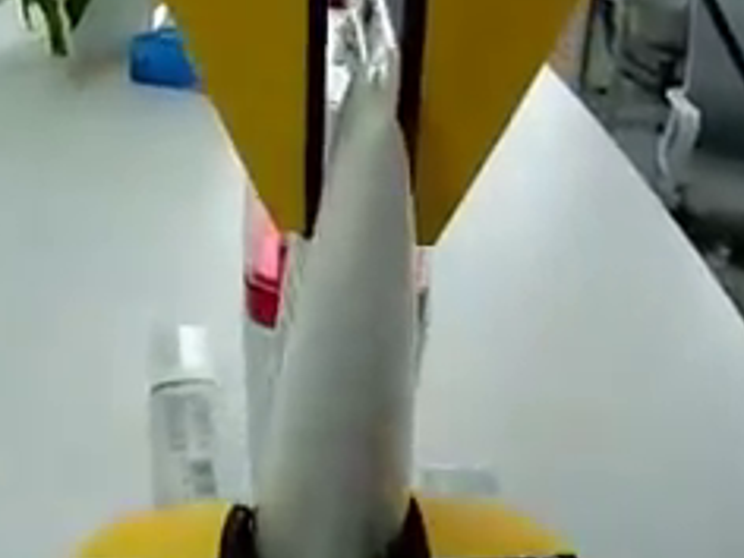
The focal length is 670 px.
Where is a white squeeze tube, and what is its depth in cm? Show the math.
Pixel: (332, 461)
Endpoints: (282, 360), (415, 365)
Apparent size = √((415 − 282)² + (365 − 360)²) = 133 px
True size ≈ 1.6 cm
Depth = focal length × true size ÷ apparent size = 670 × 1.6 ÷ 133 = 8.1 cm
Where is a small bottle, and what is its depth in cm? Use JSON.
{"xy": [178, 351], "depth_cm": 28.3}
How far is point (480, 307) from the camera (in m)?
0.351
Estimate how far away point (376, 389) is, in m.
0.078
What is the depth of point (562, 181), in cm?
51.9
